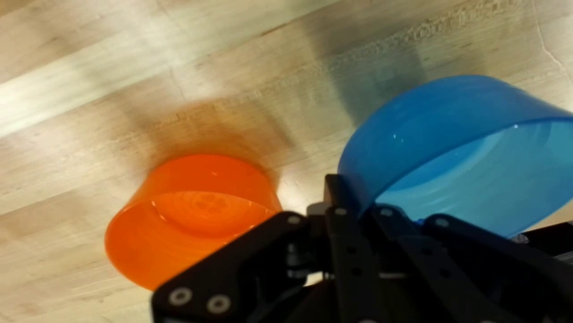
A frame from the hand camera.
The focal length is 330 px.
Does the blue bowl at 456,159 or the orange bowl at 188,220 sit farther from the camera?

That would be the orange bowl.

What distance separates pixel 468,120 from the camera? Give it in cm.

Depth: 12.0 cm.

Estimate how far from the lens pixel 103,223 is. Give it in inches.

I'd estimate 10.1 in.

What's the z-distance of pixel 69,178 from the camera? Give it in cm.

The camera is 22.5 cm from pixel 69,178.

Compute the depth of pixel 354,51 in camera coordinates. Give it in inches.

Around 7.1 in.

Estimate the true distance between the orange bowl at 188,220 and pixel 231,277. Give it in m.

0.177 m or so.

